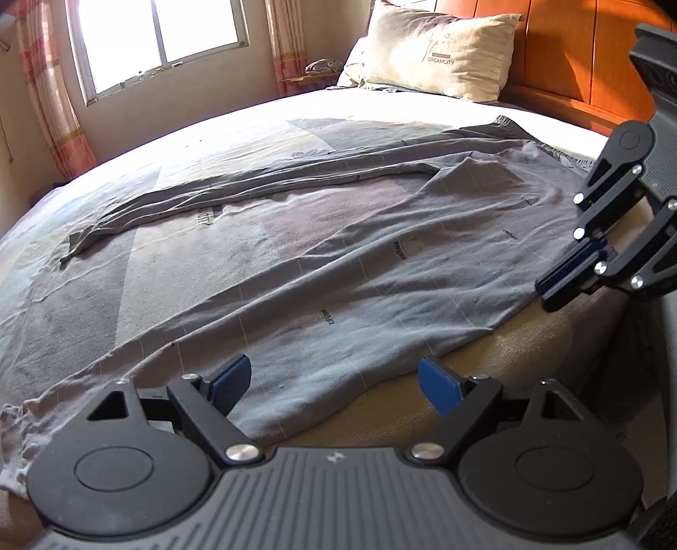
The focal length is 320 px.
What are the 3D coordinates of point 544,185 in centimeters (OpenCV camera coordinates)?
(28.6, -13.6, 34.5)

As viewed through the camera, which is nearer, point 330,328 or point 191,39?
point 330,328

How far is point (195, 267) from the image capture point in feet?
0.968

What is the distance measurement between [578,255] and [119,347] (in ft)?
1.113

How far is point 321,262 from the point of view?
0.880 feet

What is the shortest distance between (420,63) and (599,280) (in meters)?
1.069

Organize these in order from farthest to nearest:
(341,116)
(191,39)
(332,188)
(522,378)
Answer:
(191,39)
(341,116)
(332,188)
(522,378)

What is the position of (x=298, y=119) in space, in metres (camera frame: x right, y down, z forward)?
(-0.101, -0.455, 0.777)

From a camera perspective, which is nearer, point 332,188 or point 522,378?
point 522,378

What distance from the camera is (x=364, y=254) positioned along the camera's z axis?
0.258m

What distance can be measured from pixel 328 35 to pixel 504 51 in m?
2.004

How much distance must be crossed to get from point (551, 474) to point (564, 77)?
107.1 centimetres

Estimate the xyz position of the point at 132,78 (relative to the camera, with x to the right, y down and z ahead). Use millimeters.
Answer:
(-1600, -1631, 1693)

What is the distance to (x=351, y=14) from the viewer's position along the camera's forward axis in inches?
65.69

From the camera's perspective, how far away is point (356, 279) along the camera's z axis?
0.246 m

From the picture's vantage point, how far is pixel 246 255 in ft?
0.979

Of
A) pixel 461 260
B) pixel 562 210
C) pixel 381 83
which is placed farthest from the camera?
pixel 381 83

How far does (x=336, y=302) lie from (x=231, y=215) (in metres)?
0.213

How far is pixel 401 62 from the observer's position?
0.929m

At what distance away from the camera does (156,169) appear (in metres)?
0.654

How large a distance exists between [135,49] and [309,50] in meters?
1.465

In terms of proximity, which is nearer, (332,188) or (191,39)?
(332,188)

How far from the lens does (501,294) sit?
21.4 cm
